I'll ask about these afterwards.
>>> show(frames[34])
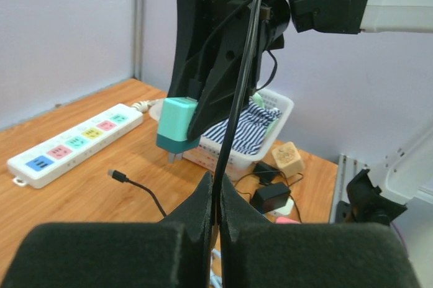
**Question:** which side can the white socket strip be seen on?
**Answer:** left

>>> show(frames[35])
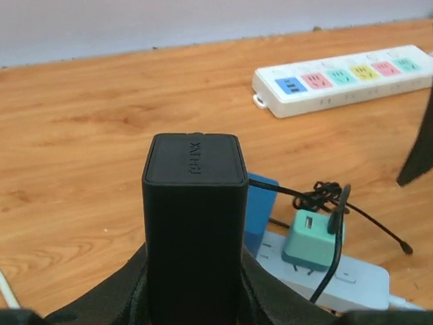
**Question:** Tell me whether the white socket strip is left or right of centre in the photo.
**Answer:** right

